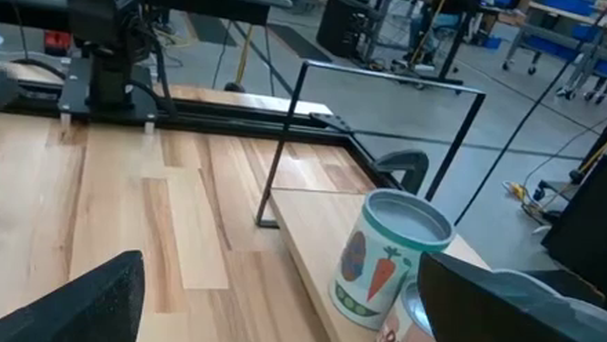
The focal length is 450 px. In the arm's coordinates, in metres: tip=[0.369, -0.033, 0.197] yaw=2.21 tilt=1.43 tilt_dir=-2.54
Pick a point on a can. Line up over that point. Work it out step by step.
Can: pixel (404, 229)
Where the gripper would land: below the picture
Offset right in the picture ≈ 0.118 m
Offset up in the picture ≈ 0.169 m
Picture right, in the arm's axes = (cos(yaw), sin(yaw)) = (cos(2.21), sin(2.21)) = (-0.597, 0.803)
Picture up, in the arm's axes = (-sin(yaw), cos(yaw)) = (-0.803, -0.597)
Move = offset right × picture right + offset up × picture up = 0.118 × (-0.597, 0.803) + 0.169 × (-0.803, -0.597) = (-0.206, -0.006) m
Target = tip + move = (0.369, -0.033) + (-0.206, -0.006) = (0.163, -0.039) m
Length of the move = √((-0.206)² + (-0.006)²) = 0.206 m
Lined up before moving (within 0.02 m)? 0.206 ≥ 0.02, so no
